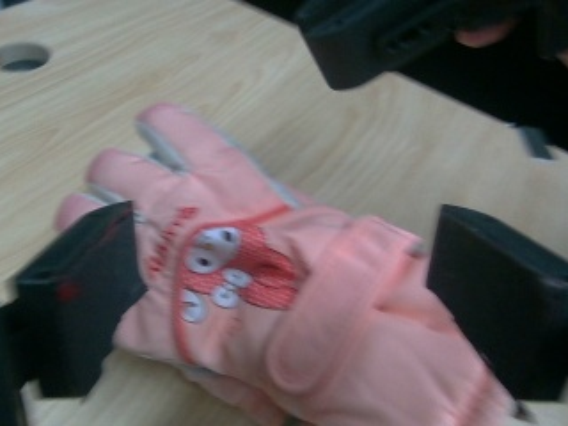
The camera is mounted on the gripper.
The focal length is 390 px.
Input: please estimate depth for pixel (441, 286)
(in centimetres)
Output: 9.3 cm
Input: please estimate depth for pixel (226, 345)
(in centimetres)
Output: 14.6 cm
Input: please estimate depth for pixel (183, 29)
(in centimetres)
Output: 40.5 cm
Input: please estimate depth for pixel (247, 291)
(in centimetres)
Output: 14.6 cm
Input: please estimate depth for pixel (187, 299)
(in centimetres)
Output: 14.6 cm
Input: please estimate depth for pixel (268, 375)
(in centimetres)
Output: 13.9 cm
